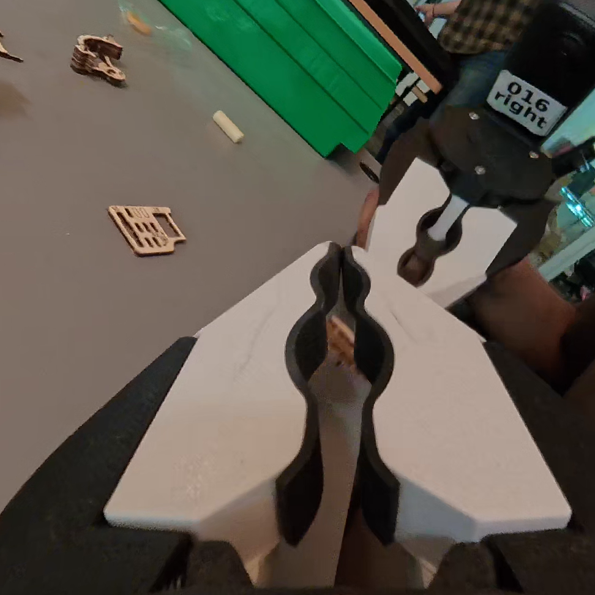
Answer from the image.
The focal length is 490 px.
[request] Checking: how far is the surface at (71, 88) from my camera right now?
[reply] Roughly 28.3 centimeters from the viewpoint.
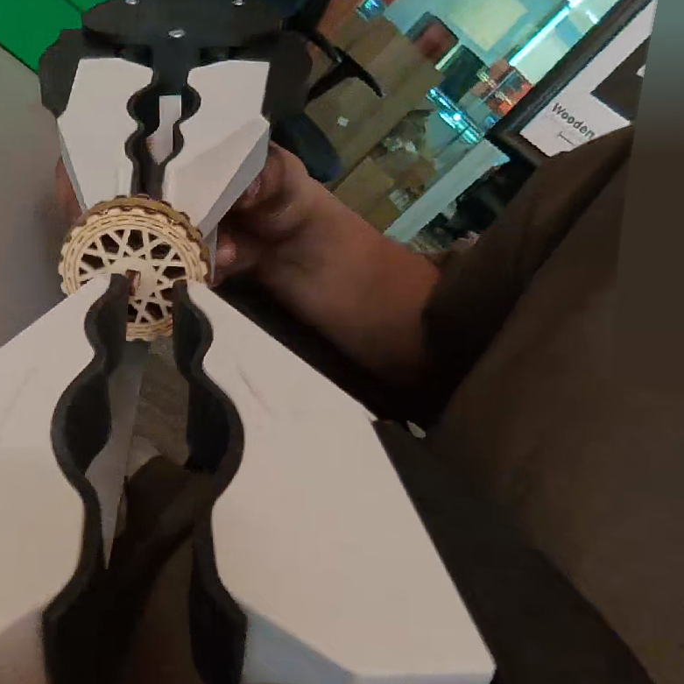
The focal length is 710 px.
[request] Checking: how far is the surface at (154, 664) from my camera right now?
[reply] Roughly 19.4 centimeters from the viewpoint.
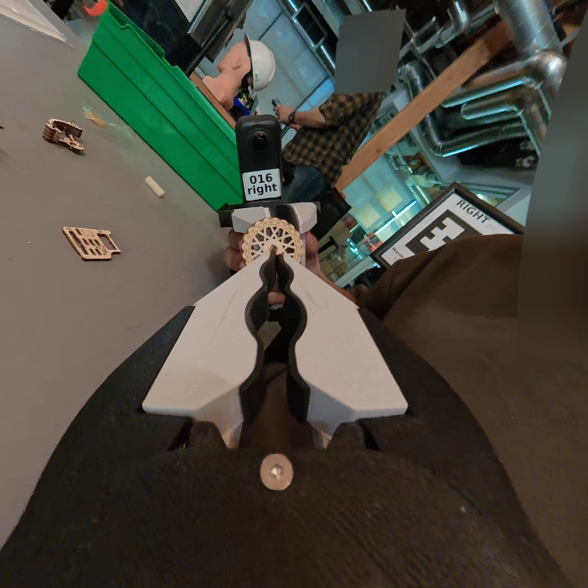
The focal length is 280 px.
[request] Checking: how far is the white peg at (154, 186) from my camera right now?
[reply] Roughly 32.5 centimeters from the viewpoint.
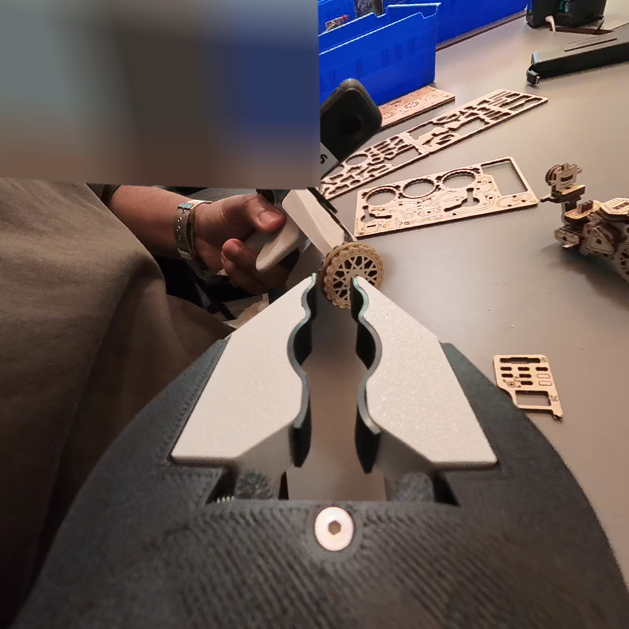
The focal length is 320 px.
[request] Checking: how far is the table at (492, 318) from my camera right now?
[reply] Roughly 21.0 centimeters from the viewpoint.
